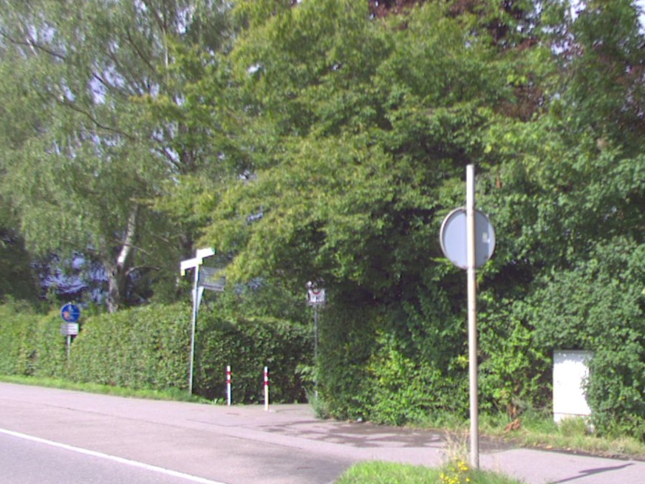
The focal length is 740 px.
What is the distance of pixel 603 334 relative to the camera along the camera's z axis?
32.9 ft

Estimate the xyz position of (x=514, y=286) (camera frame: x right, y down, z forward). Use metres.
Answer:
(3.20, 0.70, 11.94)

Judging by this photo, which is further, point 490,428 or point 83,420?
point 83,420

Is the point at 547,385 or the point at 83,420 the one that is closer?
the point at 547,385

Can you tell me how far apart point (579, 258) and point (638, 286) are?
3.54ft

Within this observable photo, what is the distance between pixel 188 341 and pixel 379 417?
802 cm

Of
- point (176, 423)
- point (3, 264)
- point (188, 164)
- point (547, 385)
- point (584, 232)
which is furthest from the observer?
point (3, 264)

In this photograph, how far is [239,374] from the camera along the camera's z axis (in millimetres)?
20023

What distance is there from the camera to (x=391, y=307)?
13038 mm

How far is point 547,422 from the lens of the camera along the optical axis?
11.3 m

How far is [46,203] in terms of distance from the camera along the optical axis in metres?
25.9

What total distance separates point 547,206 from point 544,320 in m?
1.86

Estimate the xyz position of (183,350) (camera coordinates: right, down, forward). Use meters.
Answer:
(-3.54, 2.76, 19.53)

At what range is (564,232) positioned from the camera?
10.6m

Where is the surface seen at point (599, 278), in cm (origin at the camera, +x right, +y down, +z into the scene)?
(399, 49, 1020)

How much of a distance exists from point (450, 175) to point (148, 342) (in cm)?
1124

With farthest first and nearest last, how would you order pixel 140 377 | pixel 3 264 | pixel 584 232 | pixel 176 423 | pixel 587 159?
pixel 3 264
pixel 140 377
pixel 176 423
pixel 584 232
pixel 587 159

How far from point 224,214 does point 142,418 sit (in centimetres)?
425

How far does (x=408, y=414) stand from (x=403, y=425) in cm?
19

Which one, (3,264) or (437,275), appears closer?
(437,275)

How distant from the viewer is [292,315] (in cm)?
2252

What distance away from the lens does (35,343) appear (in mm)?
26952

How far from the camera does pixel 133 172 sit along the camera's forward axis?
22.5 m
